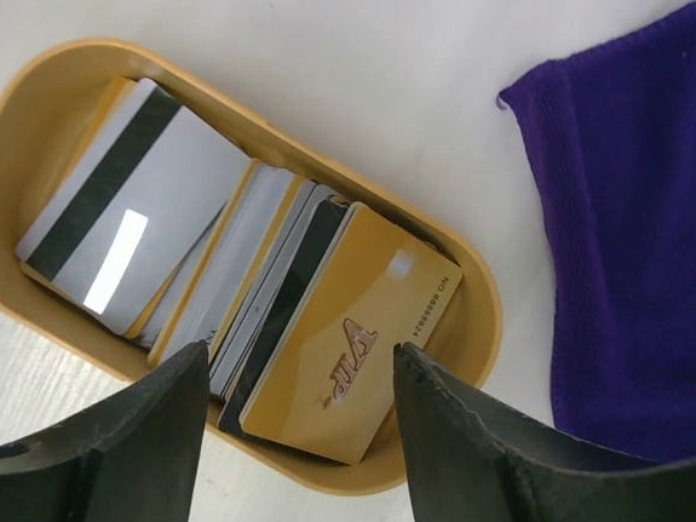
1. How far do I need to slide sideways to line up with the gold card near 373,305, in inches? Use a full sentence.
Laterally, the gold card near 373,305 lies away from the gripper tips by 1.0 inches to the right.
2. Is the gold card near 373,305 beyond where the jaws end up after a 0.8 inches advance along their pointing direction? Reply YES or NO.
YES
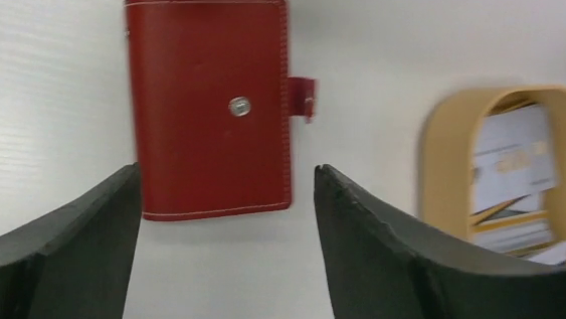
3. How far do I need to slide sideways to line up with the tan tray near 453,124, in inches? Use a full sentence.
Laterally, the tan tray near 453,124 lies away from the gripper tips by 5.1 inches to the right.
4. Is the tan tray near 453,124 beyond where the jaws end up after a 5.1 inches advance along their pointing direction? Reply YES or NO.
NO
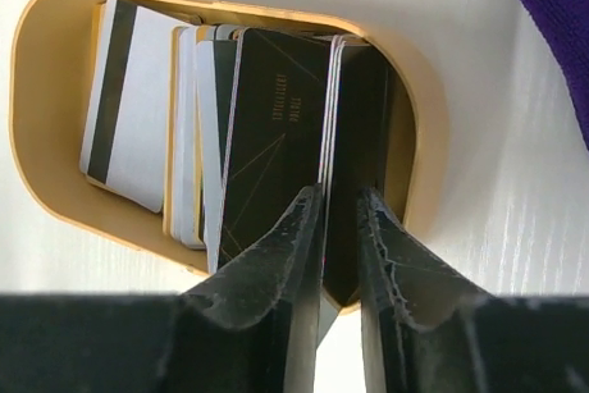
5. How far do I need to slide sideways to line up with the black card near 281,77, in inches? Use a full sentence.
Laterally, the black card near 281,77 lies away from the gripper tips by 0.6 inches to the left.
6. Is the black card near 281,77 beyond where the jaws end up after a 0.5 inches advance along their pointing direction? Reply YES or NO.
YES
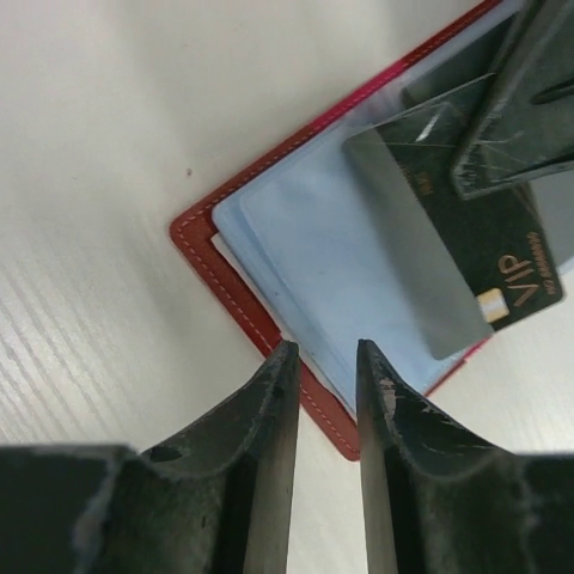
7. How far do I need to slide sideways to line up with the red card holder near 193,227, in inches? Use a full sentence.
Laterally, the red card holder near 193,227 lies away from the gripper tips by 1.7 inches to the left.
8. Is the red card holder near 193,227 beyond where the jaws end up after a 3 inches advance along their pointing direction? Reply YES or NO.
NO
